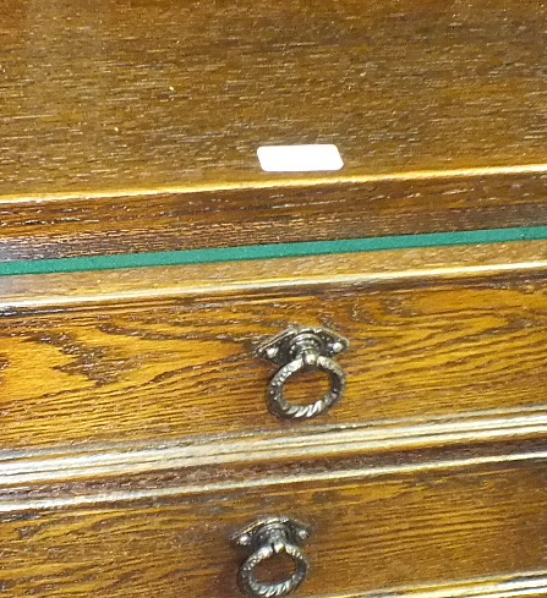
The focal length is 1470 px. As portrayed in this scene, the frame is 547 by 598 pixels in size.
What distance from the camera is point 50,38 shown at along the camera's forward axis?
984 mm

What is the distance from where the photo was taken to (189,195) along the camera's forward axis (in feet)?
2.75

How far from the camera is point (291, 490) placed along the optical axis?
999 mm

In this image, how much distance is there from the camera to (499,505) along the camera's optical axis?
1.05m

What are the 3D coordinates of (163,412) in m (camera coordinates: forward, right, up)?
(0.94, -0.07, -0.07)

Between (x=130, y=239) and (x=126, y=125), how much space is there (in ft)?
0.26

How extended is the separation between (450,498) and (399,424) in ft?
0.29

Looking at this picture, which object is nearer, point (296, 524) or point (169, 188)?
point (169, 188)

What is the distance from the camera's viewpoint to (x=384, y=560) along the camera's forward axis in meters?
1.06

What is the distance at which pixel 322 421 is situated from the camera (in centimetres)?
97

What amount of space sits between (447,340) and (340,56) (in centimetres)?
20

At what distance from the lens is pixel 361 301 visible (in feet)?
3.00

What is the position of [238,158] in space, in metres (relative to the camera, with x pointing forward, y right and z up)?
(0.87, -0.02, 0.08)

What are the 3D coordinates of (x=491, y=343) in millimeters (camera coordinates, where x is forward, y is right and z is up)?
(963, 142, -29)

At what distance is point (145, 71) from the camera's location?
3.13ft

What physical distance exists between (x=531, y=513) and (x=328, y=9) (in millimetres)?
389

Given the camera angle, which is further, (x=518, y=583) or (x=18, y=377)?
(x=518, y=583)

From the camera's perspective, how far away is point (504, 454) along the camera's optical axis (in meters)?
1.02

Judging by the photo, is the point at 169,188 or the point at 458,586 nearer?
the point at 169,188

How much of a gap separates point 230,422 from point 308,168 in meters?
0.19

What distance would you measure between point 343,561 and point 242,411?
0.17 meters
